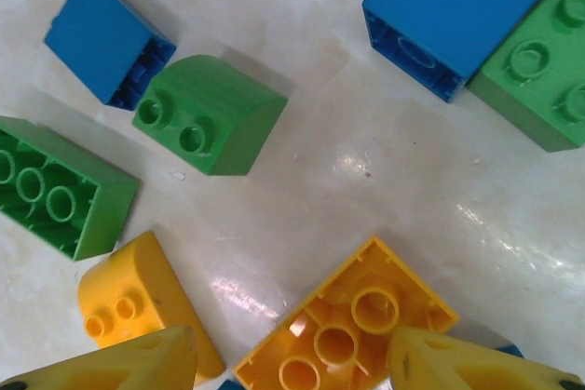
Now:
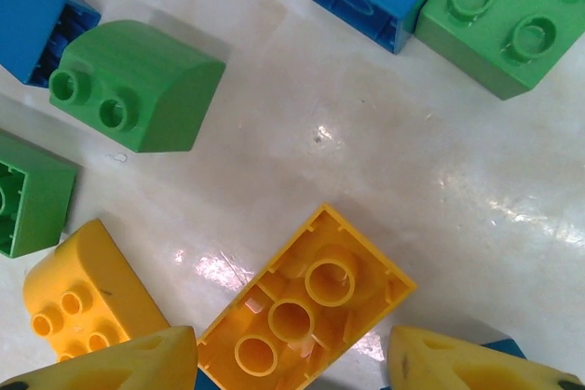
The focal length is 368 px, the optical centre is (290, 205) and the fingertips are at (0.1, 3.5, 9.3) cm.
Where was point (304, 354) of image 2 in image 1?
[343, 378]
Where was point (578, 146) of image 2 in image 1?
out of view
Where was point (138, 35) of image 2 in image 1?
[215, 71]
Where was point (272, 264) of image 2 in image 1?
[321, 290]
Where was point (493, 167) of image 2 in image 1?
[536, 213]
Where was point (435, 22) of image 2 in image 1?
[491, 80]
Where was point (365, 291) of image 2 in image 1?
[408, 320]
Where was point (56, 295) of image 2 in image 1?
[111, 300]
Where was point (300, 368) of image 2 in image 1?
out of view
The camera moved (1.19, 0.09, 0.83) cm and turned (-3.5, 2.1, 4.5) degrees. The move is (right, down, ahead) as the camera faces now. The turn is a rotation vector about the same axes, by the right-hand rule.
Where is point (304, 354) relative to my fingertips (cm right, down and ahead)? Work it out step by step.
Same point in image 1: (343, 378)
Lens distortion: small
With the camera's turn undone = (343, 378) rotated by (3.5, -2.1, -4.5) degrees = (340, 347)
Disparity in x = 340 - 304 = 36 px
Pixels from centre = 340 - 290 = 50 px
Depth = (focal length · move right - pixels from centre · move ahead) / disparity = (368 · 1.19 - 50 · 0.83) / 36 = (437.92 - 41.5) / 36 = 396.42 / 36 = 11.0 cm
Right of the camera = (x - centre x) · depth / focal length = (304 - 290) · 11.0 / 368 = 0.4 cm
Down from the camera = (y - centre y) · depth / focal length = (354 - 205) · 11.0 / 368 = 4.5 cm
From the fingertips = (right, down, depth) - fingertips = (0.4, 4.5, 11.0) - (0.1, 3.5, 9.3) = (0.3, 1.0, 1.7) cm
Would the fingertips close on that exact spot? maybe
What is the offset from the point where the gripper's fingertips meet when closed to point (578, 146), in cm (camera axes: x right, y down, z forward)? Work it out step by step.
Same point in image 1: out of view, so can't triangulate
Estimated depth ≈ 9.7 cm
Right of the camera = (x - centre x) · depth / focal length = (578 - 290) · 9.7 / 368 = 7.6 cm
Down from the camera = (y - centre y) · depth / focal length = (146 - 205) · 9.7 / 368 = -1.6 cm
From the fingertips = (right, down, depth) - fingertips = (7.6, -1.6, 9.7) - (0.1, 3.5, 9.3) = (7.5, -5.1, 0.4) cm
Would the fingertips close on that exact spot? no
